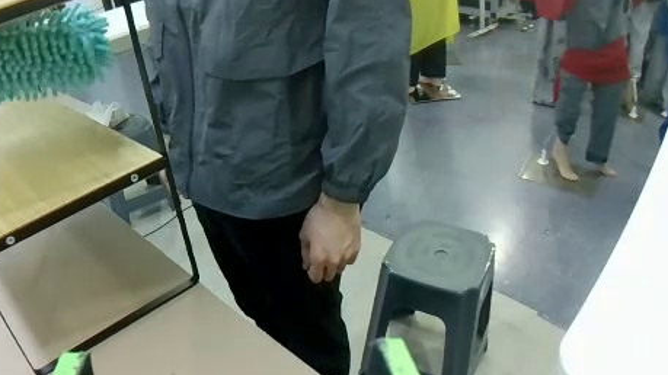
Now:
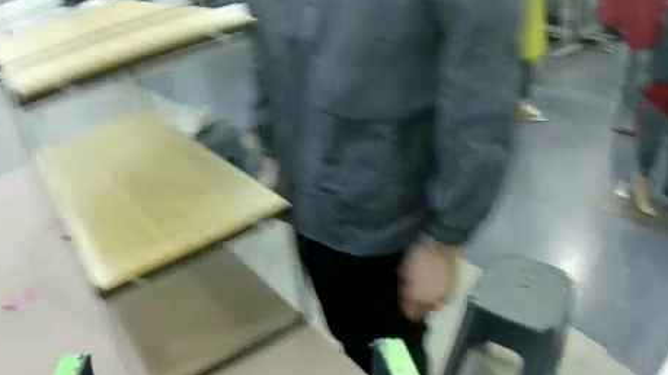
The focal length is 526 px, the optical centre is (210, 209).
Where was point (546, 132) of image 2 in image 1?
[464, 111]
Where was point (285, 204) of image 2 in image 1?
[162, 157]
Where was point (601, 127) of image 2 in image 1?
[521, 101]
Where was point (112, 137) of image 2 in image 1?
[1, 115]
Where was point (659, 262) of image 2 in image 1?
[587, 225]
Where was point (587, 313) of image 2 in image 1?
[515, 279]
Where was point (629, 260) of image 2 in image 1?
[555, 226]
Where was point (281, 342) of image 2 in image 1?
[174, 305]
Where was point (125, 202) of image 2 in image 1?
[5, 170]
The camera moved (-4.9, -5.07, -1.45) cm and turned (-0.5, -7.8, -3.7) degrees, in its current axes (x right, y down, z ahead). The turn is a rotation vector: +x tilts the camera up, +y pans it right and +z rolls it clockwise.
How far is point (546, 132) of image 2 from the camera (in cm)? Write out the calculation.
In image 1: (464, 111)
Lens distortion: too large to triangulate
Depth ~ 242.0 cm
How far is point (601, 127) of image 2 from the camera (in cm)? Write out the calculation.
In image 1: (521, 101)
Lens distortion: too large to triangulate
Depth ~ 232.4 cm
